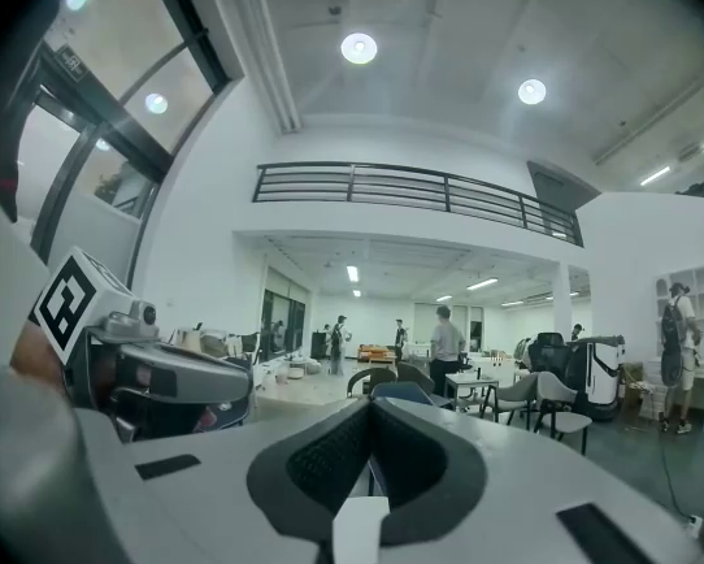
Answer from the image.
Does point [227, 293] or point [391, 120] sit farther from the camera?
point [391, 120]
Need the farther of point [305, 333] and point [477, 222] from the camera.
point [305, 333]
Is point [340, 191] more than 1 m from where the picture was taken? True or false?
True.
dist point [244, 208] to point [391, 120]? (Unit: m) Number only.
3.4
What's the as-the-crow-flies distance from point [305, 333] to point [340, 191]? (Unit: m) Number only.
5.2
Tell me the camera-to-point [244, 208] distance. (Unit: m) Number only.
3.0
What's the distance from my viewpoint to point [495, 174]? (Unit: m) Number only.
3.3
